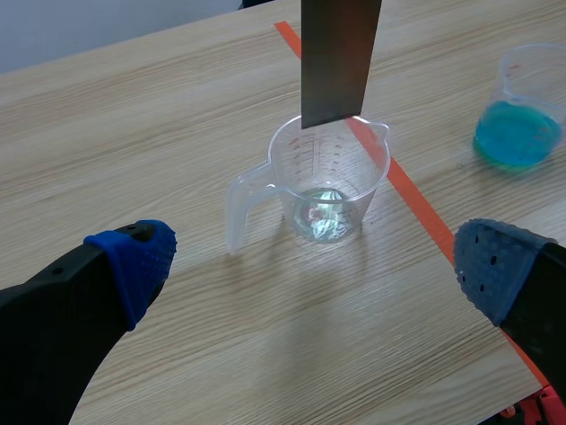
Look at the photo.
Q: Straight-line distance, pixel 45,369 to pixel 138,199? Give it in centimetres. No need to be exact. Say it as you would aloud.
A: thirty-two centimetres
Q: Estimate depth: pixel 229,18. Give it in centimetres. No need to be exact. Say it as you would aloud.
A: fifty-four centimetres
Q: Quick one: depth of pixel 378,191? Give it in centimetres. No need to be exact. Say it as you would aloud.
A: thirty-six centimetres
Q: Are the camera and pixel 366,228 separated by more than 70 centimetres? Yes or no?
A: no
Q: Is pixel 45,369 or pixel 133,164 the nearer one?
A: pixel 45,369
Q: Could you estimate how far pixel 212,173 is from the camera? Give it in centimetres. No need to be exact. Say it as you would aloud.
A: thirty-eight centimetres
Q: How far is pixel 138,199 from me, looking through this camera? Give it in centimetres. No need to be exact. Say it as you would aloud.
A: thirty-seven centimetres
